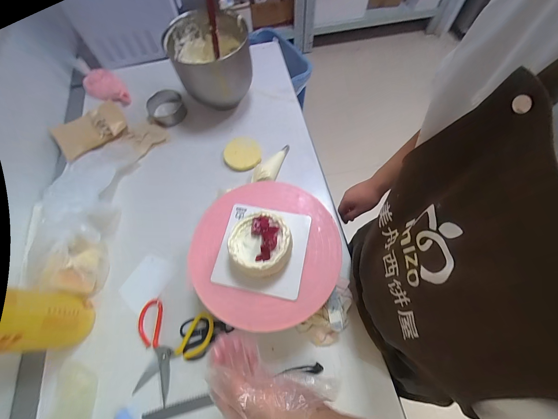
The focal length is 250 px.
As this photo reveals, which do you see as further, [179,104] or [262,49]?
[262,49]

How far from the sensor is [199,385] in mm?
521

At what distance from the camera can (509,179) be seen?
0.21 meters

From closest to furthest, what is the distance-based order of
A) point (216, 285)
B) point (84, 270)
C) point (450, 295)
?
1. point (450, 295)
2. point (216, 285)
3. point (84, 270)

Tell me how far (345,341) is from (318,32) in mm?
2057

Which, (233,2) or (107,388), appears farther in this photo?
(233,2)

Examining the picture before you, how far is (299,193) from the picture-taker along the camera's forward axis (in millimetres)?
535

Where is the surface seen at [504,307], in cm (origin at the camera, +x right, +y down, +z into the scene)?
(17.2, 7.5, 19.0)

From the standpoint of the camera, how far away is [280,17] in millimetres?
1736

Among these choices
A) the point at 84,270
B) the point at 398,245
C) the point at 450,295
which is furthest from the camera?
the point at 84,270

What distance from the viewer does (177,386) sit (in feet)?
1.70

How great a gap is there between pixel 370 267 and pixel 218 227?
0.30 meters

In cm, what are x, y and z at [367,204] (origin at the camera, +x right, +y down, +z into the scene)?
(21.9, -1.3, 62.1)

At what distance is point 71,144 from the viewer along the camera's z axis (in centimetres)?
75.2

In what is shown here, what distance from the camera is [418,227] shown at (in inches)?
11.73

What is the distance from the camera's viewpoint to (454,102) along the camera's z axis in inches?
10.89

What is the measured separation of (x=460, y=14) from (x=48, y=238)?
2948mm

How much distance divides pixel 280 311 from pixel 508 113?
15.40 inches

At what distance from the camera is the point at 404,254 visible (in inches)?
12.60

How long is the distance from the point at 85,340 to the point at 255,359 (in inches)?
18.22

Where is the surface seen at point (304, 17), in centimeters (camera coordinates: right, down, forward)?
(17.0, -130.4, 169.7)

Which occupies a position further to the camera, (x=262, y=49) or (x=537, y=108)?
(x=262, y=49)

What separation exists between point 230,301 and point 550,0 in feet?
1.67
